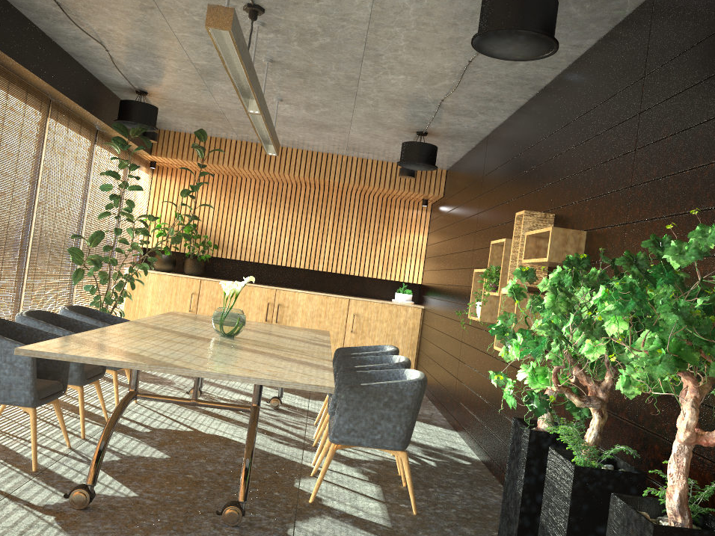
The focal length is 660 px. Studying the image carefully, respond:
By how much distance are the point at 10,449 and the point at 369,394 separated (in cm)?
267

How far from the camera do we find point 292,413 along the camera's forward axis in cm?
739

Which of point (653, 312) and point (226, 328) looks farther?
point (226, 328)

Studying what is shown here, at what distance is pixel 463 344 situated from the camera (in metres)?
7.76

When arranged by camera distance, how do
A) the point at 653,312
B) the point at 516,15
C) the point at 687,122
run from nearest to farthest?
the point at 653,312 → the point at 687,122 → the point at 516,15

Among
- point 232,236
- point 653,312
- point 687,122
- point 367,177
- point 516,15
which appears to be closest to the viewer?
point 653,312

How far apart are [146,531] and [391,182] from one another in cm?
755

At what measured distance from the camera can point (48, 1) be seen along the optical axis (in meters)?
5.46

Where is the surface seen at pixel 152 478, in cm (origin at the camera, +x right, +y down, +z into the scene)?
(-143, 147, 464)

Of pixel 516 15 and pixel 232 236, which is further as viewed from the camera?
pixel 232 236

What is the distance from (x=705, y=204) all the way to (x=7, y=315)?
6725 mm

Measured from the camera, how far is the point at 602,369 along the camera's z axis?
331cm

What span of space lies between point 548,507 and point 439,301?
6644 millimetres

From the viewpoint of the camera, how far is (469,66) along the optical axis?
5640 mm

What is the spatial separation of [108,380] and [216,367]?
14.7ft

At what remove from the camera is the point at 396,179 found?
34.6 ft

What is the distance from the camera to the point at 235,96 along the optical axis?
25.4ft

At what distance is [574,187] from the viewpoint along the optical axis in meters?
4.81

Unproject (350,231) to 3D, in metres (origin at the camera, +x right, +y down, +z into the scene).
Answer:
(-0.13, -0.65, 11.83)

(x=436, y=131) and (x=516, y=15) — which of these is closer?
(x=516, y=15)

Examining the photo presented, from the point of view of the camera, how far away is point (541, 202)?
18.2 ft

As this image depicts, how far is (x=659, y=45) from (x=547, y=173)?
1.78 metres

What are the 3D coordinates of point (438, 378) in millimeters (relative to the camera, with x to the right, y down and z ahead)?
(1099, 1499, 8982)
